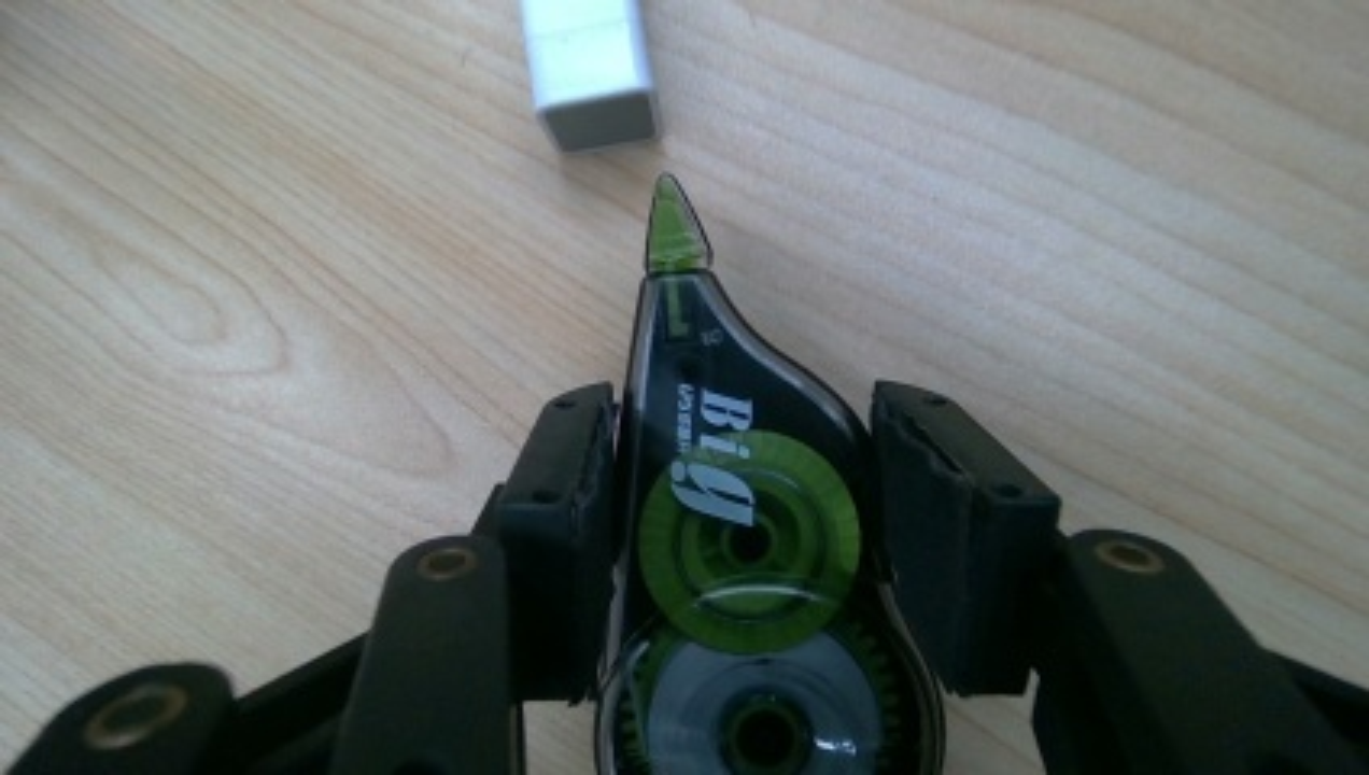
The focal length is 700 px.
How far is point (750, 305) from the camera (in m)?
0.12
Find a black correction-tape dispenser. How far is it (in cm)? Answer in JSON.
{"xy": [734, 534], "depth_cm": 8.2}
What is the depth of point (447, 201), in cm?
13.0
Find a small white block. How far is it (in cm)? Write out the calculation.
Position in the image: (589, 62)
Edge pixels: (529, 79), (647, 60)
Size in pixels = √((647 - 529)² + (79 - 60)²) = 120 px
Physical size ≈ 1.9 cm
Distance from the camera = focal length × physical size / size in pixels = 700 × 1.9 / 120 = 11.1 cm
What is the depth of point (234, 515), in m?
0.13
